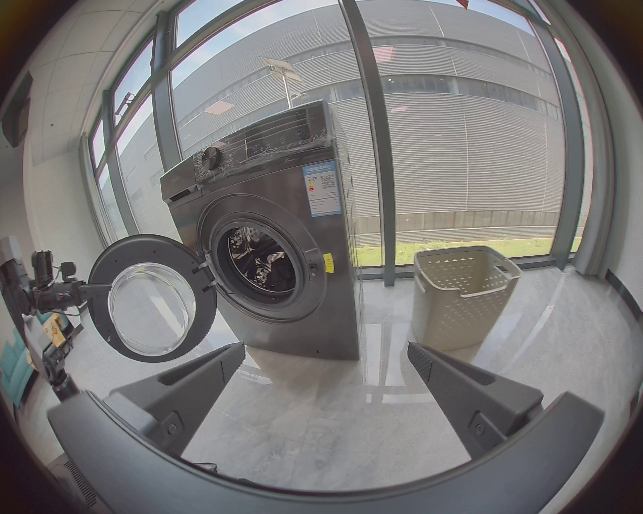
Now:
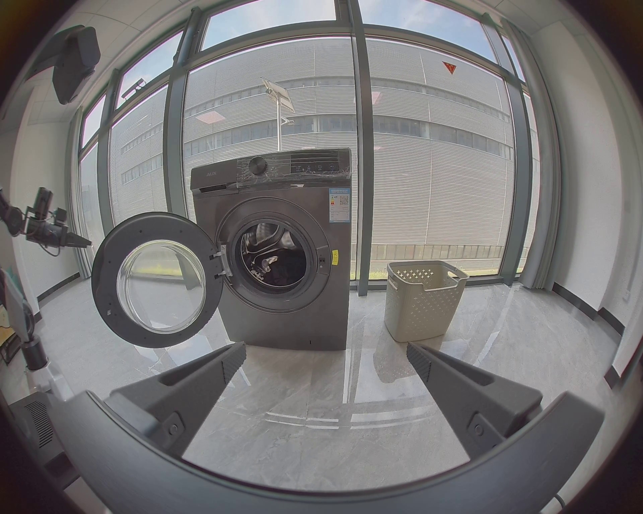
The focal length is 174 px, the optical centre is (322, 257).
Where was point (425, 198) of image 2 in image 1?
[461, 162]
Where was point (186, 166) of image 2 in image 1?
hidden
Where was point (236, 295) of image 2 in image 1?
[233, 304]
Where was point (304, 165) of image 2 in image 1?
[262, 142]
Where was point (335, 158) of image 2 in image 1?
[302, 121]
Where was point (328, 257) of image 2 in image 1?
[320, 263]
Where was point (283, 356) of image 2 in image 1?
[291, 363]
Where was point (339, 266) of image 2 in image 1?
[336, 272]
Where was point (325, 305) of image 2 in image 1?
[326, 317]
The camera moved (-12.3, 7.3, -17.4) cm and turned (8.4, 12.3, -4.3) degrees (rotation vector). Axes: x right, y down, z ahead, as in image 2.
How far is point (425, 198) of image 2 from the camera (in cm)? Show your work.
In image 1: (461, 162)
Lens distortion: too large to triangulate
Estimated depth ≈ 107.1 cm
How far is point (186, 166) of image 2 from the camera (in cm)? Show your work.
In image 1: hidden, so can't triangulate
Estimated depth ≈ 108.6 cm
